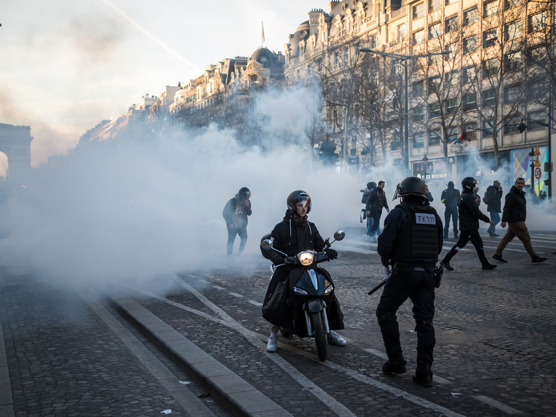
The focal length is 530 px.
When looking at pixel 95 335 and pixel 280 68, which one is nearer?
pixel 95 335

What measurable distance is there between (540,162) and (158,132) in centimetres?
2223

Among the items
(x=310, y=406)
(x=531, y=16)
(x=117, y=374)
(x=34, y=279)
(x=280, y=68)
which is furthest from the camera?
(x=280, y=68)

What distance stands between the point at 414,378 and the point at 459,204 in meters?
6.26

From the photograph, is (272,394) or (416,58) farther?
(416,58)

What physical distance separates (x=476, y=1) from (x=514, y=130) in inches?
354

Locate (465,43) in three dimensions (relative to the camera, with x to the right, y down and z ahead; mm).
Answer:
(10941, -9639, 30859)

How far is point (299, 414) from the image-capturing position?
351 cm

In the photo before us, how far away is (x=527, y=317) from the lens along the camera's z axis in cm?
600

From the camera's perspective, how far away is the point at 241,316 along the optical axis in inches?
253

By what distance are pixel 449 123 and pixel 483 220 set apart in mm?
24837

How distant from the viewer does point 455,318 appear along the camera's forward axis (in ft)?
20.0

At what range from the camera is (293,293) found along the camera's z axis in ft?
15.3

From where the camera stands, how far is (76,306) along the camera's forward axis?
735 centimetres

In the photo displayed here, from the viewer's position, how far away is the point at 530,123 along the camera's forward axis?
3141 cm

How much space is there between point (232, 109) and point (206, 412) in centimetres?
3571

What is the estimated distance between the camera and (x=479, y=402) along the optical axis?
3600 millimetres

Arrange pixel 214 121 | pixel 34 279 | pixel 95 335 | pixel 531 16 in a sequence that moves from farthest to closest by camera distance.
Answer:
pixel 214 121 → pixel 531 16 → pixel 34 279 → pixel 95 335

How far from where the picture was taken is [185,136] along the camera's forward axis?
83.7 feet

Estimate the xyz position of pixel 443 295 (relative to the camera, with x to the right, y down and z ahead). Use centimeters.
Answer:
(233, 123, 743)

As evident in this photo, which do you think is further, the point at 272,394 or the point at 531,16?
the point at 531,16

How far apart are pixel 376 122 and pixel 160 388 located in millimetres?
32724

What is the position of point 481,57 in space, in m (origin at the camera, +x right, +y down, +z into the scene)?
(11.53, -8.55, 29.91)
